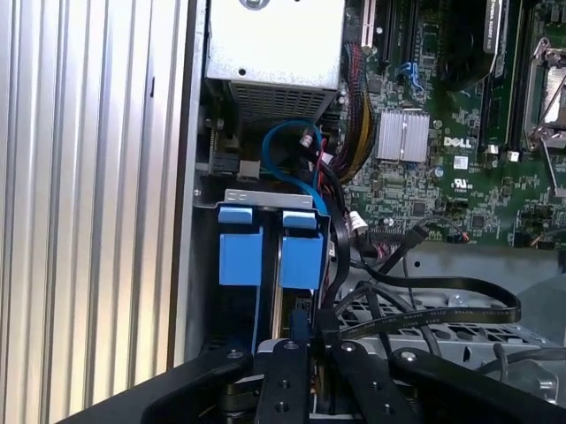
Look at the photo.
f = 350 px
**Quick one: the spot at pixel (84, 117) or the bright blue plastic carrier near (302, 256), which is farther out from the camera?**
The more distant is the spot at pixel (84, 117).

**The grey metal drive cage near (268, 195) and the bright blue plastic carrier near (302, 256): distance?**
About 0.035 meters apart.

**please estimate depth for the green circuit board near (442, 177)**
Its depth is about 0.316 meters.

